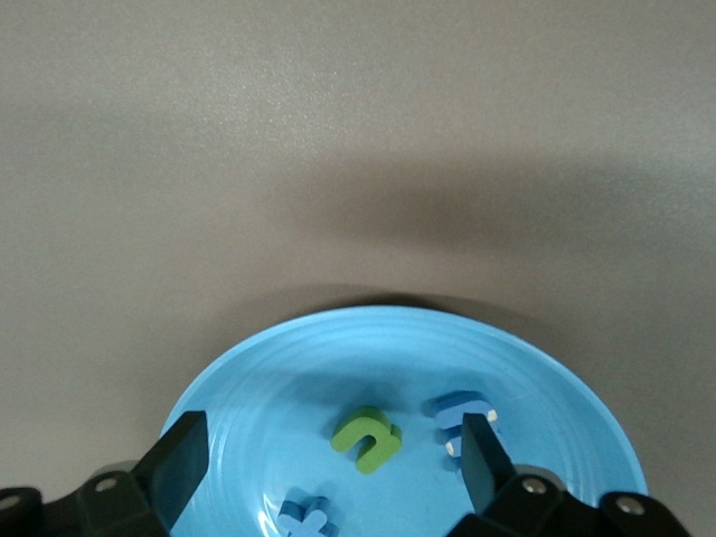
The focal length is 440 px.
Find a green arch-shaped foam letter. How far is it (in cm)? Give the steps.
Pixel: (367, 437)
Edge pixels: (347, 419), (388, 460)
Span in the image = sqrt((388 - 347)**2 + (460 - 419)**2) = 58 px
Physical span ~ 2.5 cm
Distance from the camera = focal length * physical span / span in the image = 440 * 2.5 / 58 = 19.0 cm
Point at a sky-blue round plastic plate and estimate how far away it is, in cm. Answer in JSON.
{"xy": [559, 386], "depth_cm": 15.9}
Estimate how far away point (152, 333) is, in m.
0.190
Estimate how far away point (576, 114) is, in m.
0.152
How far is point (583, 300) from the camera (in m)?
0.169
